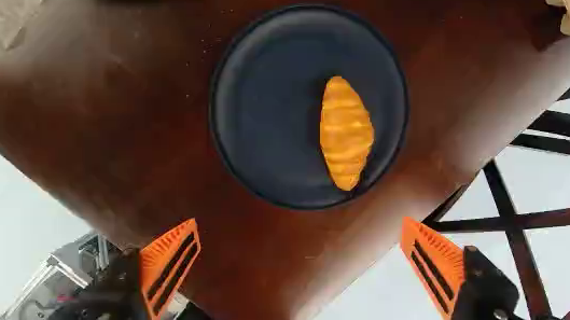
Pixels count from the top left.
> Roughly where is the golden croissant relative to the camera, in meters? Use x right, y down, z forward for the axes and give x, y, z.
(0.058, -0.048, 0.310)
